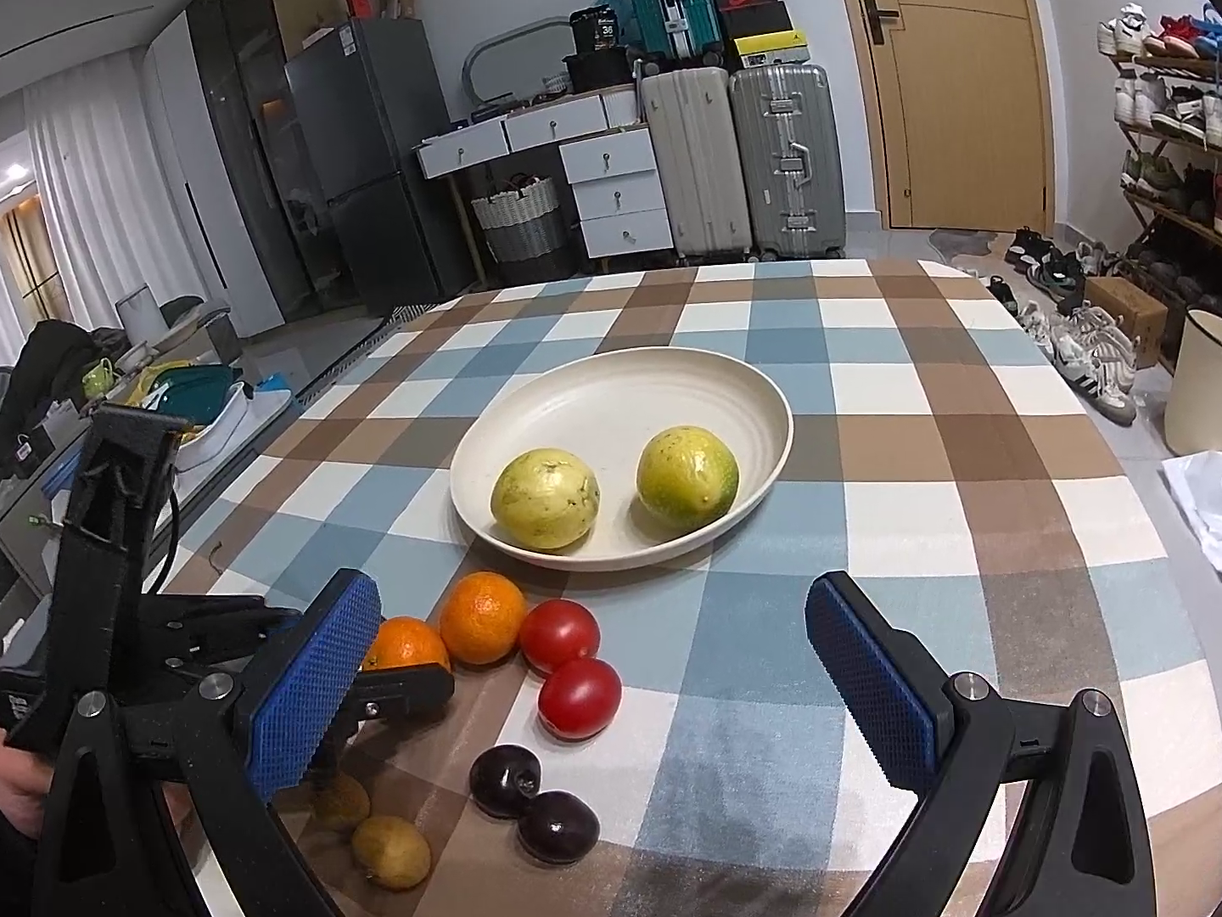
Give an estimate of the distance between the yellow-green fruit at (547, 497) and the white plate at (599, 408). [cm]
13.5

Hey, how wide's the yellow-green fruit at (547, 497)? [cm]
4.8

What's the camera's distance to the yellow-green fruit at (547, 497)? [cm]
23.4

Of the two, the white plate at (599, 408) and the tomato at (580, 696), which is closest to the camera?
tomato

